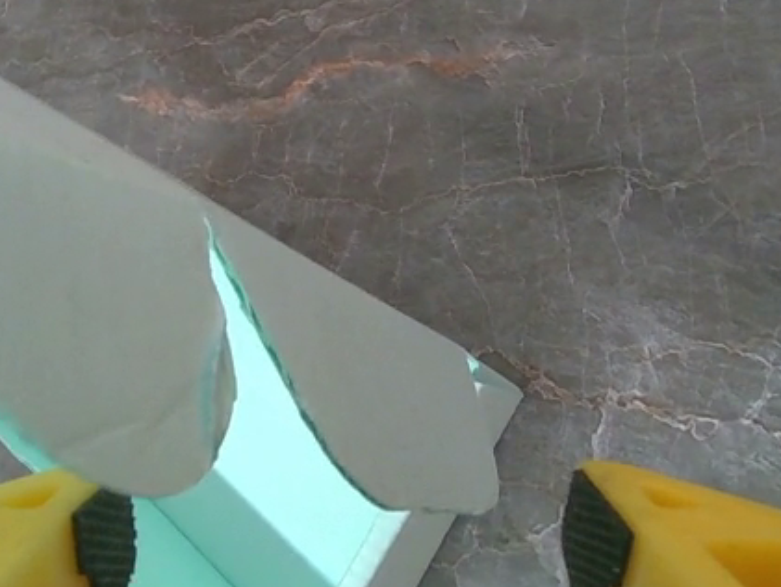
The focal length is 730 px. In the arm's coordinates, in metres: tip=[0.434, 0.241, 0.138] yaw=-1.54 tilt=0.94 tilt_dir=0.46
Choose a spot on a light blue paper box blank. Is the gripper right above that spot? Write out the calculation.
Light blue paper box blank: at (269, 571)
Going straight down, the gripper lands at: (348, 493)
Offset right in the picture: about -0.093 m
Offset up in the picture: about -0.020 m
Picture right, in the arm's axes = (cos(yaw), sin(yaw)) = (cos(-1.54), sin(-1.54)) = (0.031, -1.000)
Picture up, in the arm's axes = (-sin(yaw), cos(yaw)) = (1.000, 0.031)
Move = offset right * picture right + offset up * picture up = -0.093 * (0.031, -1.000) + (-0.020) * (1.000, 0.031) = (-0.023, 0.092) m
Target = tip + move = (0.434, 0.241) + (-0.023, 0.092) = (0.411, 0.333) m
Length of the move = sqrt((-0.023)^2 + 0.092^2) = 0.095 m
Lined up (within 0.02 m)? 0.095 >= 0.02, so no
